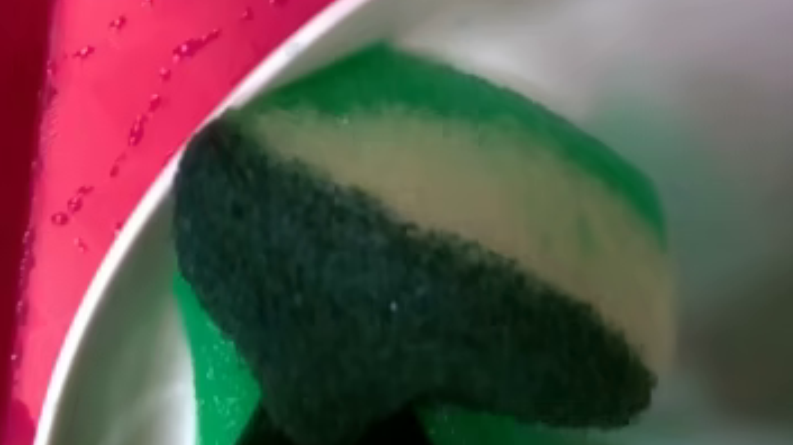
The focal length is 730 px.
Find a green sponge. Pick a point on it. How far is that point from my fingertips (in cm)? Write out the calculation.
Where the fingertips would meet: pixel (329, 415), depth ≈ 9.5 cm
Green sponge: pixel (421, 234), depth ≈ 8.0 cm
Ahead = object depth - fingertip depth = 8.0 - 9.5 = -1.5 cm
Right of the fingertips ≈ 1.0 cm
Down from the fingertips ≈ -2.5 cm
Distance = sqrt(ahead^2 + right^2 + down^2) = sqrt((-1.5)^2 + 1.0^2 + (-2.5)^2) = 3.1 cm
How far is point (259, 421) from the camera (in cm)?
7.9
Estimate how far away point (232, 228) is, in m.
0.079
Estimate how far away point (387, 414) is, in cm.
8.0
